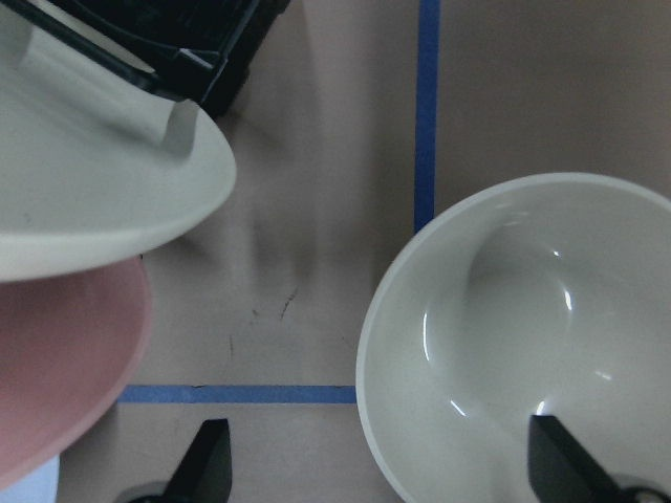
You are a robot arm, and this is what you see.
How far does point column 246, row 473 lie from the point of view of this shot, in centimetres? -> Roughly 26.5 centimetres
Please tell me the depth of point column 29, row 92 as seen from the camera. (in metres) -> Roughly 0.196 metres
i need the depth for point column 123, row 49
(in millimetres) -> Roughly 202 millimetres
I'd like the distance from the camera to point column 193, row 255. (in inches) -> Roughly 9.7 inches
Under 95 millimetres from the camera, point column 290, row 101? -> No
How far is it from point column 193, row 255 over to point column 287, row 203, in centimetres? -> Roughly 5.5 centimetres
